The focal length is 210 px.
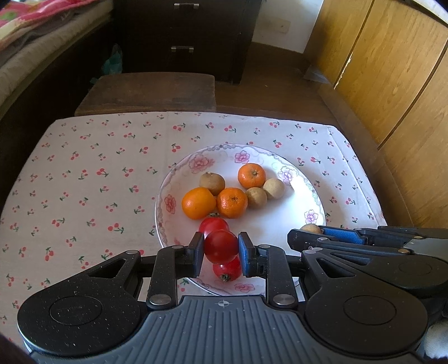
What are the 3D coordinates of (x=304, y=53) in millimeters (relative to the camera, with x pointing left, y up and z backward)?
(-526, 885, -1082)

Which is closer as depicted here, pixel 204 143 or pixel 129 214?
pixel 129 214

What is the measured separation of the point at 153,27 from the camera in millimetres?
609

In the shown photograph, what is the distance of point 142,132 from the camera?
0.307 meters

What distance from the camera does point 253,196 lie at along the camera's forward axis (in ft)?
0.769

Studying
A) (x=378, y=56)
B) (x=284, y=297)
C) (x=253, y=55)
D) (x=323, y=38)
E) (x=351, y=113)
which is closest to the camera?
(x=284, y=297)

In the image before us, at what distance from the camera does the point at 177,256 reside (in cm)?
10.5

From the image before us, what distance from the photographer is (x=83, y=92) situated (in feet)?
1.565

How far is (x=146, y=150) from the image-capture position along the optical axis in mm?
288

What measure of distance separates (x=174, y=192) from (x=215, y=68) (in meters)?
0.800

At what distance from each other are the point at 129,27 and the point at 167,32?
0.159 meters

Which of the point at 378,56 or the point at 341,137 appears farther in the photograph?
the point at 378,56

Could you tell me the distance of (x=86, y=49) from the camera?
0.422 metres

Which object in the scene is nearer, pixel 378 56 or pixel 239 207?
pixel 239 207

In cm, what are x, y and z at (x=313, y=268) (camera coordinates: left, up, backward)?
(-3.8, -3.3, -7.8)

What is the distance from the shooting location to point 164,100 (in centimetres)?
35.6

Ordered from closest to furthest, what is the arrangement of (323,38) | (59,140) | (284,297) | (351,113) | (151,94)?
1. (284,297)
2. (59,140)
3. (151,94)
4. (351,113)
5. (323,38)

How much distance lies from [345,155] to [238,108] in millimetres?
547

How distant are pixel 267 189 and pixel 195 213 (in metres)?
0.090

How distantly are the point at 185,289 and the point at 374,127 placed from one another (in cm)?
85.9

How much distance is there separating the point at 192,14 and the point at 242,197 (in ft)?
2.574

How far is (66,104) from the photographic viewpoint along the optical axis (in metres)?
0.396

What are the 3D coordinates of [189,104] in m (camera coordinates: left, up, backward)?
(0.062, 0.155, -0.358)
